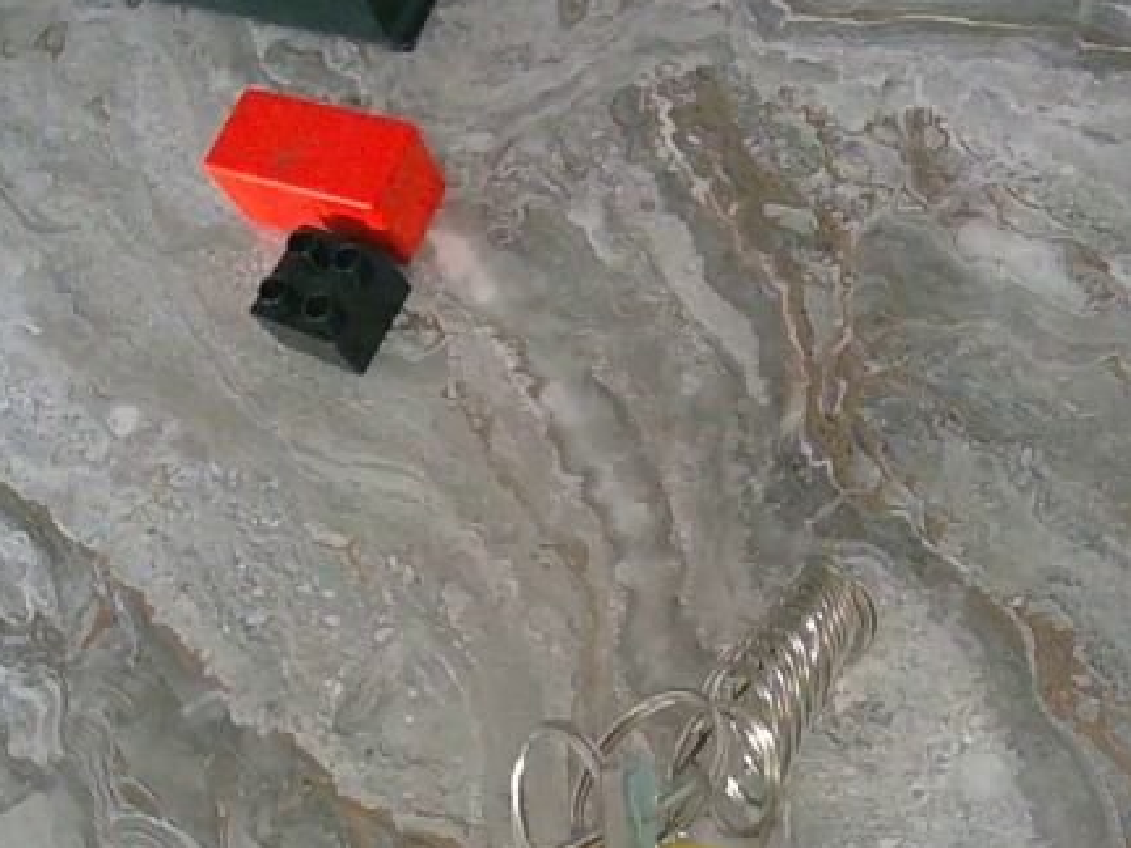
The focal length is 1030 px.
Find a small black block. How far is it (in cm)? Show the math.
Location: (331, 302)
Edge pixels: (278, 265), (390, 329)
Size in the image = √((390 − 278)² + (329 − 265)²) = 129 px
Real size ≈ 3.6 cm
Depth = focal length × real size / size in the image = 1030 × 3.6 / 129 = 28.7 cm
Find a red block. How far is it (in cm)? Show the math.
Location: (302, 163)
Edge pixels: (216, 144), (442, 201)
Size in the image = √((442 − 216)² + (201 − 144)²) = 233 px
Real size ≈ 6.7 cm
Depth = focal length × real size / size in the image = 1030 × 6.7 / 233 = 29.6 cm
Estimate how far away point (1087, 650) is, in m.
0.24
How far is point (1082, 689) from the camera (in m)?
0.23
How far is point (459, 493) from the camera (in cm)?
28.1
